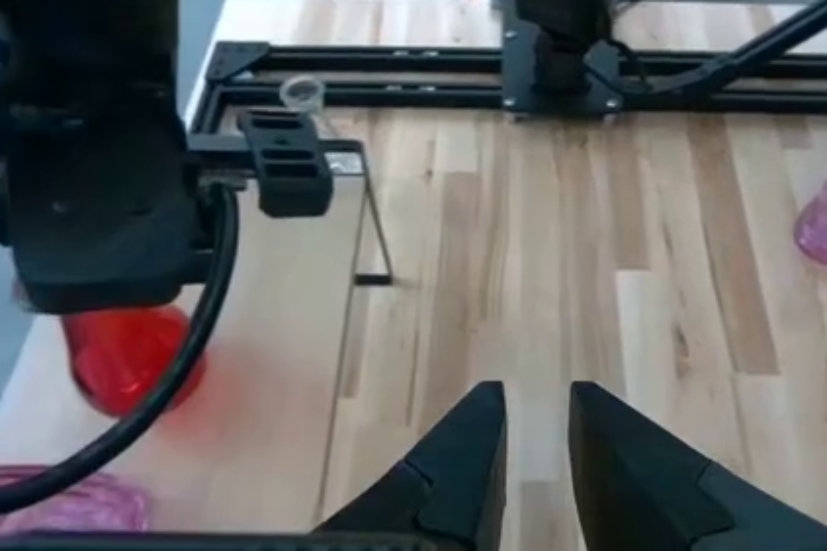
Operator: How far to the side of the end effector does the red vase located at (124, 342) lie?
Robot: 20.1 centimeters to the left
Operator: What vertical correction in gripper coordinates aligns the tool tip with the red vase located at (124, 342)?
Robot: 7.8 centimeters down
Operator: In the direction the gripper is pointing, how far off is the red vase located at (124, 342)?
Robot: ~20.5 centimeters
